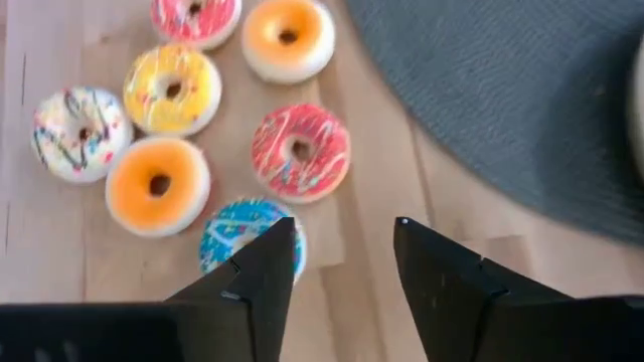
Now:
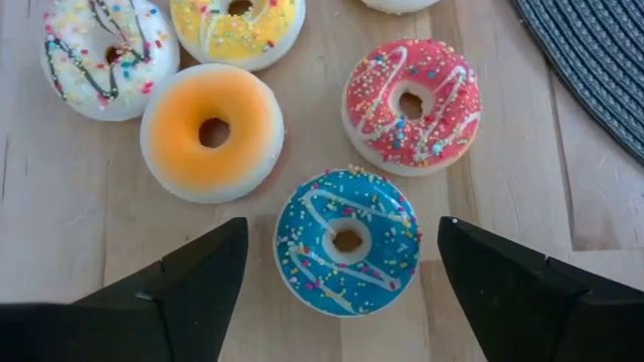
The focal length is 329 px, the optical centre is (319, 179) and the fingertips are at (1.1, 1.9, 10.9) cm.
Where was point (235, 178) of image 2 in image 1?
[177, 216]
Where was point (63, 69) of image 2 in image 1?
[47, 150]
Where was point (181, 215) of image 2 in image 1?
[139, 248]
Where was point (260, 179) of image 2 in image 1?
[195, 216]
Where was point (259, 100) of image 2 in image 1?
[189, 158]
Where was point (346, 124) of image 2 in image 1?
[252, 170]
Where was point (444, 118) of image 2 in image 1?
[317, 159]
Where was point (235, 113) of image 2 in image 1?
[174, 169]
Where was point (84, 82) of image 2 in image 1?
[62, 157]
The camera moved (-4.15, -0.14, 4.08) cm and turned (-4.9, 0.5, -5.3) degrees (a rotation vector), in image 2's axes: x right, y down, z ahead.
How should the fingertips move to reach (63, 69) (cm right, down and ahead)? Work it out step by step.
Same point in image 1: (47, 150)
Lens distortion: small
Corrected for the turn = (47, 150) rotated by (4.9, -0.5, 5.3) degrees = (43, 95)
Parallax in y = 95 - 69 = 26 px
Pixels from centre = 95 - 179 = -84 px
Depth = (focal length * move down - pixels from centre * move ahead) / parallax = (329 * (-0.14) - (-84) * 4.08) / 26 = (-46.06 - (-342.72)) / 26 = 296.66 / 26 = 11.4 cm
Right of the camera: about -9.0 cm
Down from the camera: about -3.9 cm
Offset = (right, down, depth) - fingertips = (-9.0, -3.9, 11.4) - (1.1, 1.9, 10.9) = (-10.1, -5.8, 0.5) cm
Between the fingers? no
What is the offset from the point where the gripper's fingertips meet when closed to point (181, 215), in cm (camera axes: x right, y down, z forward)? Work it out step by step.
Same point in image 1: (139, 248)
Lens distortion: small
Corrected for the turn = (139, 248) rotated by (4.9, -0.5, 5.3) degrees = (133, 203)
Parallax in x = 133 - 181 = -48 px
Pixels from centre = 133 - 319 = -186 px
Depth = (focal length * move right - pixels from centre * move ahead) / parallax = (329 * (-4.15) - (-186) * 4.08) / (-48) = (-1365.35 - (-758.88)) / (-48) = -606.47 / (-48) = 12.6 cm
Right of the camera = (x - centre x) * depth / focal length = (181 - 319) * 12.6 / 329 = -5.3 cm
Down from the camera = (y - centre y) * depth / focal length = (215 - 179) * 12.6 / 329 = 1.4 cm
Offset = (right, down, depth) - fingertips = (-5.3, 1.4, 12.6) - (1.1, 1.9, 10.9) = (-6.4, -0.5, 1.7) cm
Between the fingers? no
